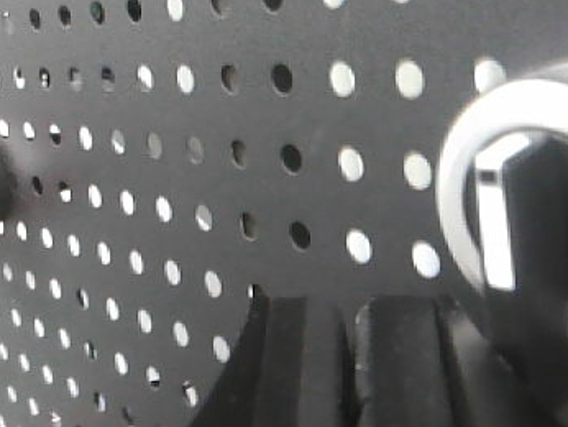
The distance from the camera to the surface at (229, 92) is 0.184 m.
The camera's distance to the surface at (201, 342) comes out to 0.217 m.
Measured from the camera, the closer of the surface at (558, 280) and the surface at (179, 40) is the surface at (558, 280).
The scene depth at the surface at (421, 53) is 0.142 m.
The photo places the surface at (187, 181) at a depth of 0.204 m.
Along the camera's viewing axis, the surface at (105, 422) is 0.267 m out.
